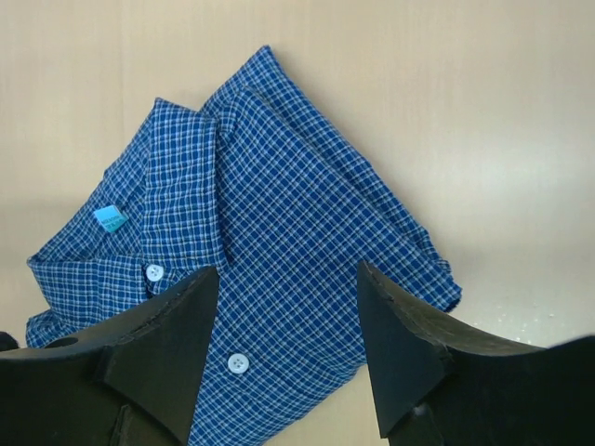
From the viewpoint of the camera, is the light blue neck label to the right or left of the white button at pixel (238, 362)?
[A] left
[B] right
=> [A]
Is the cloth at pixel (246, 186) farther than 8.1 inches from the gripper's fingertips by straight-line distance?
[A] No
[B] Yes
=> [A]
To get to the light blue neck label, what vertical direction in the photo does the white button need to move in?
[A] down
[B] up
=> [B]
